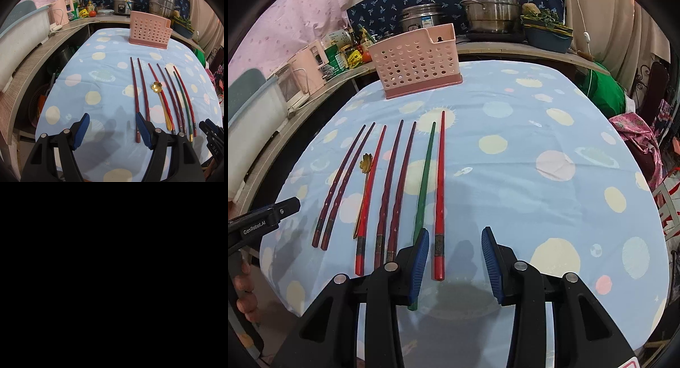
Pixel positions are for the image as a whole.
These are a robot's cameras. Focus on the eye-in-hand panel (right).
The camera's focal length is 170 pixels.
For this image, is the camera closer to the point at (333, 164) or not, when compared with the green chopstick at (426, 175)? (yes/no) no
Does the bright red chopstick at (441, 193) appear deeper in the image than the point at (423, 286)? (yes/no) yes
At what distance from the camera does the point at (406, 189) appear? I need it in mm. about 183 millimeters
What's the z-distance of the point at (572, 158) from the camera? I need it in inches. about 7 inches
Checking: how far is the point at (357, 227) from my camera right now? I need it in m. about 0.16 meters
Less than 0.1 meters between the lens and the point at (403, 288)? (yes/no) yes
